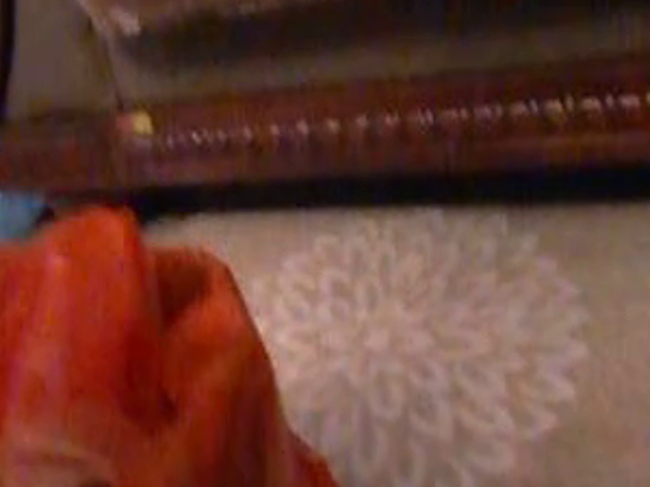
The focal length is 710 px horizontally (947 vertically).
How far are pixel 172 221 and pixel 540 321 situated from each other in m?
0.620

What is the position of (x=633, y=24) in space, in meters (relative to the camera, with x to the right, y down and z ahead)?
(0.314, -0.166, 0.715)

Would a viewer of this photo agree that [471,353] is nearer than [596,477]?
No

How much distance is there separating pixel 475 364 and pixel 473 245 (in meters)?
0.178

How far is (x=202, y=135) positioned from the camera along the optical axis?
3.150 feet

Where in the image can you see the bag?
(42,433)

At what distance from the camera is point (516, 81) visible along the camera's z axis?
78.0cm

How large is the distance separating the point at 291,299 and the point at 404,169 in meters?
0.184

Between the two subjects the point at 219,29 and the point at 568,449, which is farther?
the point at 219,29

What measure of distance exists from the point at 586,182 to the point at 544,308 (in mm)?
207

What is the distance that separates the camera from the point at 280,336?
32.74 inches

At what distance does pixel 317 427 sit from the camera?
0.705m

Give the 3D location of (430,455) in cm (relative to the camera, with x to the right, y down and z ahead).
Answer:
(9.9, 15.0, 64.9)

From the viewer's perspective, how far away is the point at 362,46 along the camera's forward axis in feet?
2.758

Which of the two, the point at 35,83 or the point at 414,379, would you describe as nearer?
the point at 414,379

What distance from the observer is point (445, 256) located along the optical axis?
869 mm

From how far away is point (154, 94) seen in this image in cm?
98.0

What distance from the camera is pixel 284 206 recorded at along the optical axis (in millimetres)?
1065
